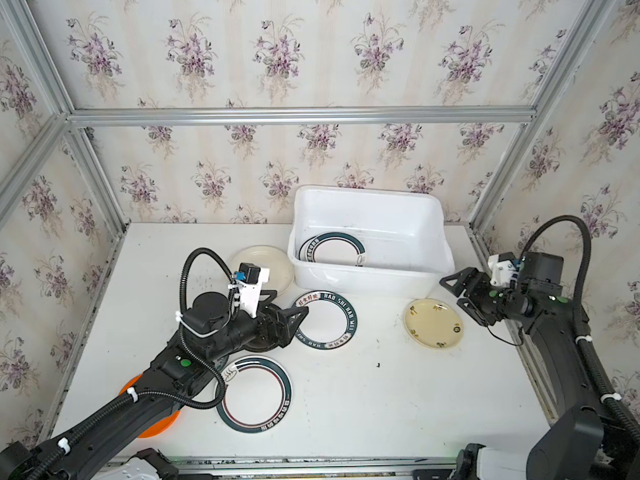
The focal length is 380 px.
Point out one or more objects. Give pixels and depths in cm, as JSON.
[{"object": "aluminium frame", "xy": [529, 115], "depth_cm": 98.8}]
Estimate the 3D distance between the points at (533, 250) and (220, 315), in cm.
91.6
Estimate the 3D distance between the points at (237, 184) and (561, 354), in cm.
93.3
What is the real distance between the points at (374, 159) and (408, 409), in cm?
69.9
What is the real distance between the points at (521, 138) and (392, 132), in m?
0.347
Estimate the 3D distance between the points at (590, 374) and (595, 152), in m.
0.615
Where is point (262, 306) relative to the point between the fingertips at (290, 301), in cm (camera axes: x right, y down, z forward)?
-5.9, 1.3, 2.1
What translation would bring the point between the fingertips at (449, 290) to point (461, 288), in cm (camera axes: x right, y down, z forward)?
-1.3, -1.2, -8.6
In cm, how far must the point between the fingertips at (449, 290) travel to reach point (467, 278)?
9.6
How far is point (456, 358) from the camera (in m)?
0.947
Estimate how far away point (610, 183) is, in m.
0.805
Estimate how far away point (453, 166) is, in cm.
114.4
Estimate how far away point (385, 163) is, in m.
1.146
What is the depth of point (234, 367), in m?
0.903
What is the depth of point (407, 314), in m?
1.013
